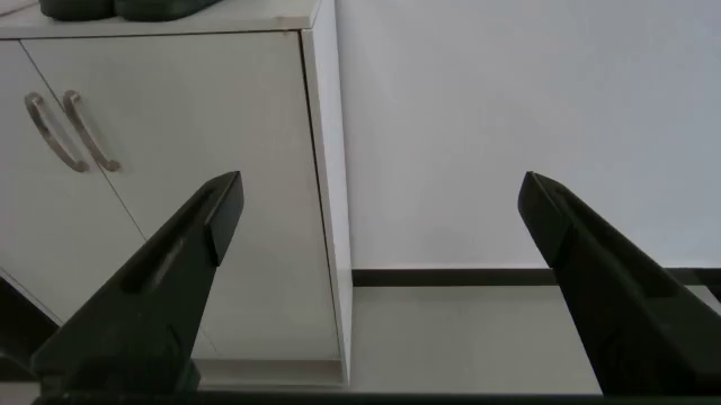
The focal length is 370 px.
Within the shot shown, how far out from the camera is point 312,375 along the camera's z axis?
0.721 m

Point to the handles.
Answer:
[82,134]
